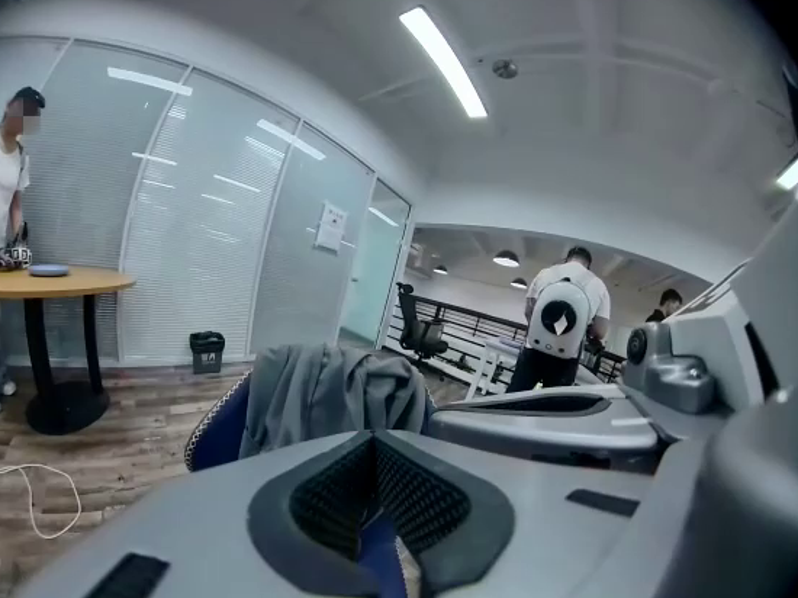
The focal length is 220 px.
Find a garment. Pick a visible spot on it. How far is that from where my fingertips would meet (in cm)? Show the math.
Where the fingertips would meet: pixel (384, 427), depth ≈ 11.0 cm
Garment: pixel (325, 391), depth ≈ 31.8 cm
Ahead = object depth - fingertip depth = 31.8 - 11.0 = 20.8 cm
Right of the fingertips ≈ -7.3 cm
Down from the fingertips ≈ 4.3 cm
Straight-line distance = √(ahead² + right² + down²) = √(20.8² + (-7.3)² + 4.3²) = 22.5 cm
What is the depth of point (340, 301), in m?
2.63
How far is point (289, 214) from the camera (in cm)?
182.7
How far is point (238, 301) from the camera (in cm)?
174.1
